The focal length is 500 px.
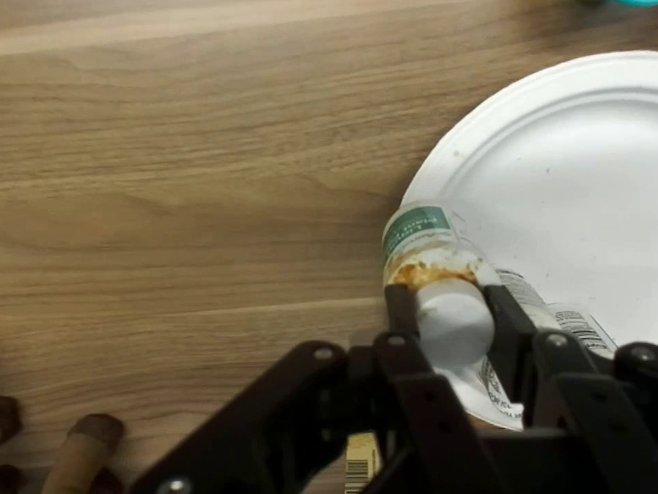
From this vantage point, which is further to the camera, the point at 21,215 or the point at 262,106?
the point at 21,215

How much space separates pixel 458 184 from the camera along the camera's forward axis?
260 mm

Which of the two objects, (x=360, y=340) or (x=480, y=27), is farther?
(x=360, y=340)

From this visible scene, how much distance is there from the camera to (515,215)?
0.887 ft

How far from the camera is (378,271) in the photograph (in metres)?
0.289

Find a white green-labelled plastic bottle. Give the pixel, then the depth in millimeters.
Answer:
(428, 248), 178 millimeters

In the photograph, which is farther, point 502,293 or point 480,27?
point 480,27

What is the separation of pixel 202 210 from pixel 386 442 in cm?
20.3

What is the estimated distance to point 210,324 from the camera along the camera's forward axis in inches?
12.21

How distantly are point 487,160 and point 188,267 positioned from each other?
178mm

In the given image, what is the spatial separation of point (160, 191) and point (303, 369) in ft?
0.651

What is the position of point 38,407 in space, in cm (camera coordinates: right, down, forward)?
(-19.0, 10.5, 34.2)

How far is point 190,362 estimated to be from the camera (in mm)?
321

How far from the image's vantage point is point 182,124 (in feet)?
0.881

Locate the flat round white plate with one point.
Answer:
(629, 188)

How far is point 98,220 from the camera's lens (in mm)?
291

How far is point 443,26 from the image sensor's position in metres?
0.242

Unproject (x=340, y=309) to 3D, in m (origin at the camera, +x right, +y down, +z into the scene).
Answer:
(0.007, 0.037, 0.300)

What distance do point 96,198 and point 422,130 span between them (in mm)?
182
